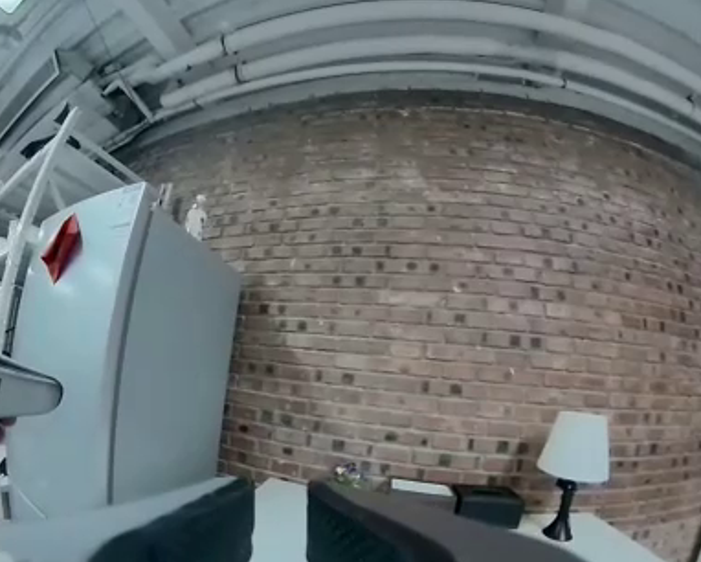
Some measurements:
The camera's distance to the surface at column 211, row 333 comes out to 80 centimetres.
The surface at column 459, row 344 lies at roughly 93 centimetres from the camera.
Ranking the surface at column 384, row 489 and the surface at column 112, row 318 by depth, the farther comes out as the surface at column 384, row 489.
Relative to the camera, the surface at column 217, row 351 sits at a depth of 83 centimetres.
